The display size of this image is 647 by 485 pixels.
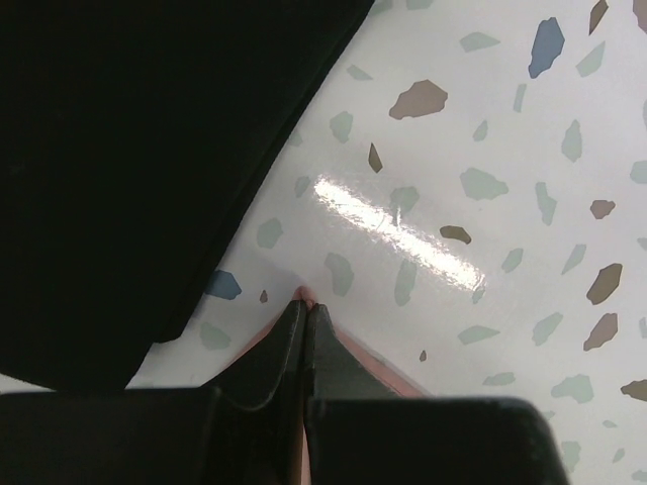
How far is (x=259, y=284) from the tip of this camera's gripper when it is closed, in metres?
0.022

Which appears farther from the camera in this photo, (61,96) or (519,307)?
(519,307)

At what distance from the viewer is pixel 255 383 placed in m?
0.076

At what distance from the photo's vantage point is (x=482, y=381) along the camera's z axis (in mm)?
174

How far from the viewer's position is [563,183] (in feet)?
0.526

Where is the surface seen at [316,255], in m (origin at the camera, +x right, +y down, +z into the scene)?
(-0.005, 0.004, 0.154)

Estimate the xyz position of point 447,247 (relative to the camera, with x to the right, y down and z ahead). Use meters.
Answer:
(0.048, 0.001, 0.160)

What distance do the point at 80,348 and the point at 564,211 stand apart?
18.7 cm

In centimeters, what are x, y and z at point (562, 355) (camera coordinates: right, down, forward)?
(10.5, 5.0, 17.7)

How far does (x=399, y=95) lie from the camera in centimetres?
14.6

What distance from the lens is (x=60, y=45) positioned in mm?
105

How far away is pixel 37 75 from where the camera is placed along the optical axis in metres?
0.105

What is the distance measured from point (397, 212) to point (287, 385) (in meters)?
0.094

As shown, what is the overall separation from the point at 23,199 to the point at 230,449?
108 millimetres

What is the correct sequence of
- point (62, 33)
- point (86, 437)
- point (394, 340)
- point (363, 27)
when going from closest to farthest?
point (86, 437), point (62, 33), point (363, 27), point (394, 340)

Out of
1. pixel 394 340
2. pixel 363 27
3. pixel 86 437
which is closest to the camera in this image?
pixel 86 437

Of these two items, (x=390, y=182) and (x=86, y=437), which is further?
(x=390, y=182)

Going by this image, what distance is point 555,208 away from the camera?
0.162 metres

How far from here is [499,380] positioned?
0.175 metres

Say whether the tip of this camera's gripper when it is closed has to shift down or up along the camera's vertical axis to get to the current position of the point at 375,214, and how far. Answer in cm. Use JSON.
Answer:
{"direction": "up", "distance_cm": 3.6}

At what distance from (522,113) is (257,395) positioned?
144mm

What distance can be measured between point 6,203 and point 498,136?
16.6 cm

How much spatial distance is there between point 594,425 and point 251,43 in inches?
8.71

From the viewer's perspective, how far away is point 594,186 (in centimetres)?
16.2

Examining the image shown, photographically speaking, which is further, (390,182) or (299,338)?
(390,182)

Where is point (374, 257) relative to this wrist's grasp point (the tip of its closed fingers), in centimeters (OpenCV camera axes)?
(2.6, -2.0, 0.9)

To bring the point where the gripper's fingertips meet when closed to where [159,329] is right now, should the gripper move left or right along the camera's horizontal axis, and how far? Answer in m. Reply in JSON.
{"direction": "left", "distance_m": 0.047}
